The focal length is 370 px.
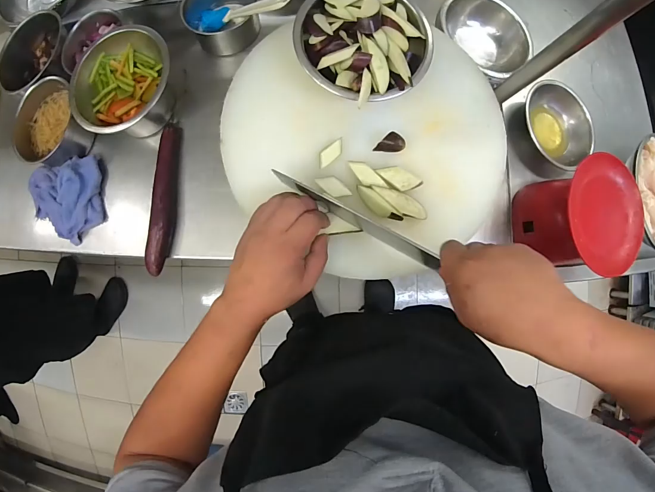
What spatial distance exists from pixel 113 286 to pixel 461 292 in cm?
133.1

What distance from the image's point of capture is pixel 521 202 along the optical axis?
49.6 cm

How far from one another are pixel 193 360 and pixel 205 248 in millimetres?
210

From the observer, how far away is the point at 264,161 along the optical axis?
399 millimetres

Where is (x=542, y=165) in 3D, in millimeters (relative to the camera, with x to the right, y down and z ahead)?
(362, -131, 532)

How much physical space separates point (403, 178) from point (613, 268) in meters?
0.32

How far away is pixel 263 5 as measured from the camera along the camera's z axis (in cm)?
40.1

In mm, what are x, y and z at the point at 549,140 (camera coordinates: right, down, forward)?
(378, -175, 525)

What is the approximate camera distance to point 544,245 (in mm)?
454

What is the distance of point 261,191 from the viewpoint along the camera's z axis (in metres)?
0.40

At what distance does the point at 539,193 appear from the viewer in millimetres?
461

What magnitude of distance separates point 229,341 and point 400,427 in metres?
0.18

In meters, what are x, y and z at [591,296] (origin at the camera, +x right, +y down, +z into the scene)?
(1.181, 0.256, 1.333)

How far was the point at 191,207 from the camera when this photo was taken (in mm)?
511

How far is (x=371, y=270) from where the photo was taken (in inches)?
17.70

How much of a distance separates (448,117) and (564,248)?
246mm

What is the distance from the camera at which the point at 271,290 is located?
0.35 m

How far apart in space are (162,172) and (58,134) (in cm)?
20.6
